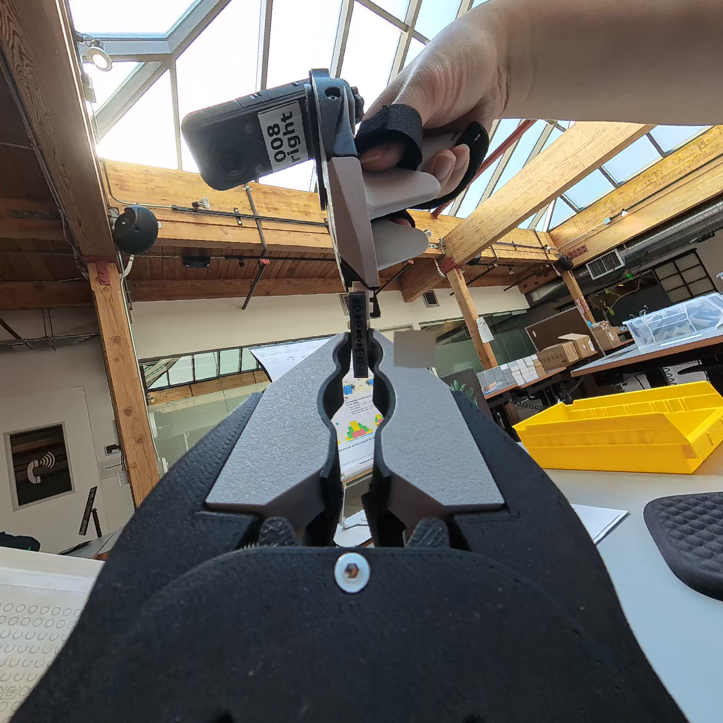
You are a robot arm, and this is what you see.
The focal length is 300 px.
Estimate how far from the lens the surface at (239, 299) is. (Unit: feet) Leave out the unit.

14.9

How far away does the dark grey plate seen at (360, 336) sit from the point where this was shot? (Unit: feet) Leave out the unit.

0.5

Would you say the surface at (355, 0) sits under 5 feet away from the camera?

No.

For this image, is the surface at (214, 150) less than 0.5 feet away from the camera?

No.

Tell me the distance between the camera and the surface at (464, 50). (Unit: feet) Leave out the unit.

0.6

